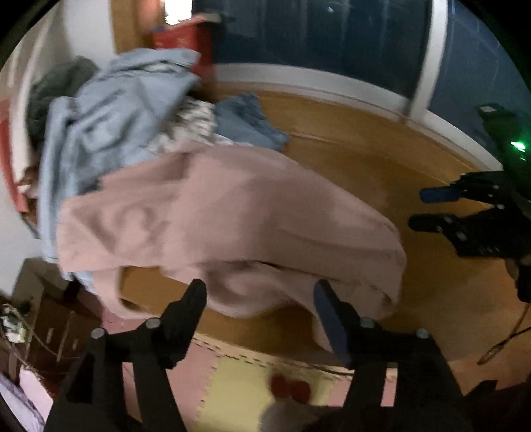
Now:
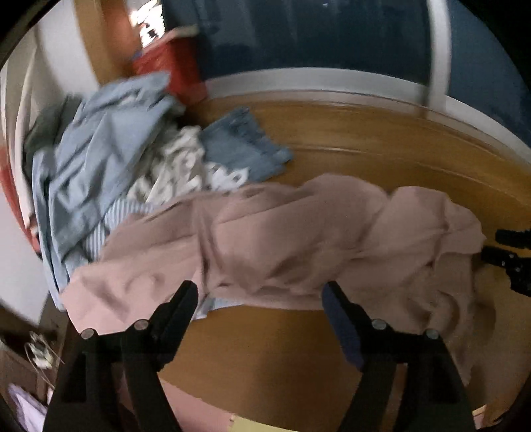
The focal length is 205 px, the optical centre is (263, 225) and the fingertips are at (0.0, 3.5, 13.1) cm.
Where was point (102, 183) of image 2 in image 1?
[128, 132]
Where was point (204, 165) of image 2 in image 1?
[213, 135]
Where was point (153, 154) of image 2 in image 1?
[174, 116]
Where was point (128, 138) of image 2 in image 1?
[158, 98]
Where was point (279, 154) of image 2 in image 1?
[278, 136]
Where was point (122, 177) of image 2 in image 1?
[151, 130]
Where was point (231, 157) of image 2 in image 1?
[236, 133]
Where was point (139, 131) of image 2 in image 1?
[169, 94]
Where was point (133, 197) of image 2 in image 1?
[155, 150]
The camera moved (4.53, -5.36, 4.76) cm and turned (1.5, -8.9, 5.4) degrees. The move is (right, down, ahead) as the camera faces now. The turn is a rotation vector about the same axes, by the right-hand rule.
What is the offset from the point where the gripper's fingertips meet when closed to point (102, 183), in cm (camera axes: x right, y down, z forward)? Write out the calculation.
Match in image 1: (128, 132)
Lens distortion: too large to triangulate
Depth by eye ≈ 20.0 cm
Right of the camera ≈ -20.9 cm
Down from the camera ≈ -5.4 cm
From the fingertips = (right, down, depth) - fingertips = (-20.9, -5.4, 20.0) - (0.0, 3.5, 13.1) = (-20.9, -8.9, 6.9) cm
If I closed now, would that point be between the fingertips? no
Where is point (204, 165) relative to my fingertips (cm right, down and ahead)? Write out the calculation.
Match in image 1: (213, 135)
Lens distortion: small
With the camera's turn undone = (213, 135) rotated by (-1.5, 8.9, -5.4) degrees = (238, 147)
Disparity in x = 238 - 204 = 34 px
Pixels from centre = 238 - 263 = -25 px
Depth = (focal length * move right - pixels from centre * move ahead) / disparity = (205 * 4.53 - (-25) * 4.76) / 34 = (928.65 - (-119)) / 34 = 1047.65 / 34 = 30.8 cm
Right of the camera ≈ -9.4 cm
Down from the camera ≈ -9.6 cm
From the fingertips = (right, down, depth) - fingertips = (-9.4, -9.6, 30.8) - (0.0, 3.5, 13.1) = (-9.4, -13.1, 17.7) cm
If I closed now, would that point be between the fingertips? no
